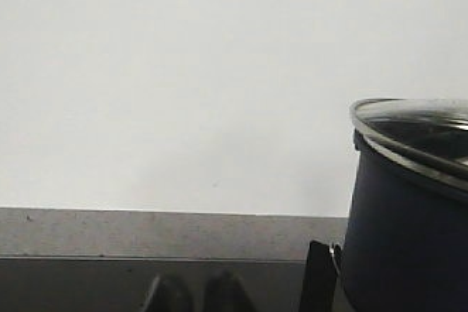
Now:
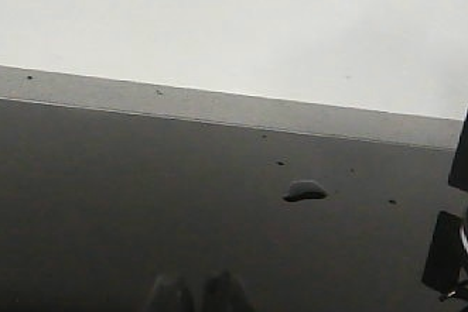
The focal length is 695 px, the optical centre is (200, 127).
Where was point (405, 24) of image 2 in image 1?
[262, 133]
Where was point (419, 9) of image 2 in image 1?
[274, 119]
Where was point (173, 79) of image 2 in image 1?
[43, 202]
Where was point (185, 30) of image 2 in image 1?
[52, 154]
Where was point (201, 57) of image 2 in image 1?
[70, 178]
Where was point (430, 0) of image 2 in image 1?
[283, 110]
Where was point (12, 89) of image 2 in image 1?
out of view
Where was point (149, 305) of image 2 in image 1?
on the gripper
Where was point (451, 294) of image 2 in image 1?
out of view
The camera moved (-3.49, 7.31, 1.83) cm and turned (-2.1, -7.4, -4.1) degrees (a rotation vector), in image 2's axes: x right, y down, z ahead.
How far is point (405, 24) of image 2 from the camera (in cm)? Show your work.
Same point in image 1: (262, 133)
Lens distortion: small
Without the rotation = (262, 133) rotated by (2.1, 7.4, 4.1) degrees = (354, 115)
Shift in y = 115 − 24 = 91 px
Pixels from centre = 115 − 127 = -12 px
Depth = (focal length × move down − pixels from centre × move ahead) / shift = (695 × 7.31 − (-12) × 1.83) / 91 = (5080.45 − (-21.96)) / 91 = 5102.41 / 91 = 56.1 cm
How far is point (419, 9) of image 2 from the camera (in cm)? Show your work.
Same point in image 1: (274, 119)
Lens distortion: small
Without the rotation = (274, 119) rotated by (2.1, 7.4, 4.1) degrees = (368, 102)
Shift in y = 102 − 9 = 93 px
Pixels from centre = 102 − 127 = -25 px
Depth = (focal length × move down − pixels from centre × move ahead) / shift = (695 × 7.31 − (-25) × 1.83) / 93 = (5080.45 − (-45.75)) / 93 = 5126.2 / 93 = 55.1 cm
